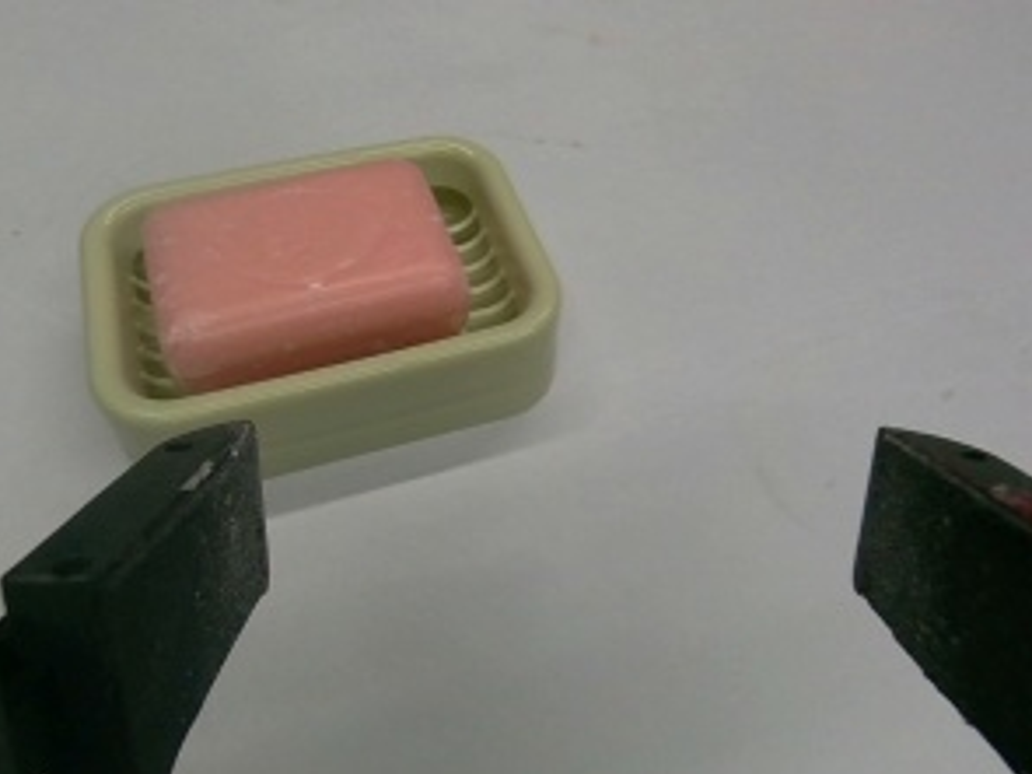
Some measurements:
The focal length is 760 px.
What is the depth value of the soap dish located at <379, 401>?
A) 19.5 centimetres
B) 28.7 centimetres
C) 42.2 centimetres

A)

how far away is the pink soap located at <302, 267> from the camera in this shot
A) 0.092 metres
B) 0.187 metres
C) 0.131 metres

B)

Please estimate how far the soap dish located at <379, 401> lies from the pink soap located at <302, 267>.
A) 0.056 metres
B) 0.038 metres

B)

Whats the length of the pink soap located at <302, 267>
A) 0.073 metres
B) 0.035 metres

A)

